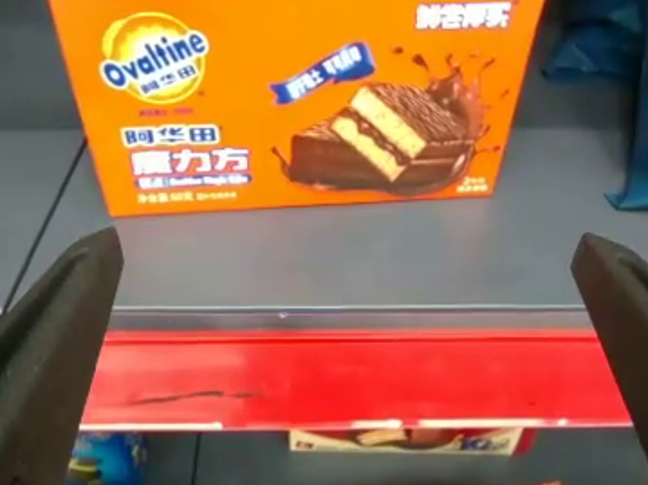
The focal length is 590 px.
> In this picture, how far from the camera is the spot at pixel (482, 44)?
approximately 24.6 centimeters
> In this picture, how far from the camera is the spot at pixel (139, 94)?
approximately 23.1 centimeters
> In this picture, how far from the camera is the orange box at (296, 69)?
approximately 23.7 centimeters
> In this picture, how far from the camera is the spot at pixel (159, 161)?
approximately 25.3 centimeters
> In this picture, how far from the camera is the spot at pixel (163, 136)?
approximately 24.5 centimeters
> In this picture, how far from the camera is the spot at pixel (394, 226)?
approximately 27.6 centimeters
